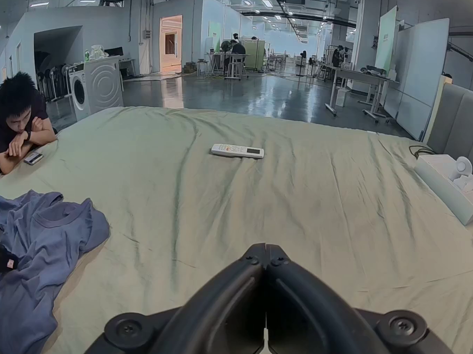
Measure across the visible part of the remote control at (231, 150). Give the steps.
Physical span ≈ 15.7 cm
Endpoints: (211, 148), (263, 154)
Span in the image = sqrt((263 - 211)^2 + (154 - 148)^2) = 52 px
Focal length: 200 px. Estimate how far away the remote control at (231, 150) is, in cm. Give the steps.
Distance from the camera = focal length * physical span / span in the image = 200 * 15.7 / 52 = 60.4 cm
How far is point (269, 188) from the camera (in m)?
0.458
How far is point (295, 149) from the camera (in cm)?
64.5
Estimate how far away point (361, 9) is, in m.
4.052
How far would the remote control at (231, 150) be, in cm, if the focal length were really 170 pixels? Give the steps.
Distance from the camera = focal length * physical span / span in the image = 170 * 15.7 / 52 = 51.3 cm
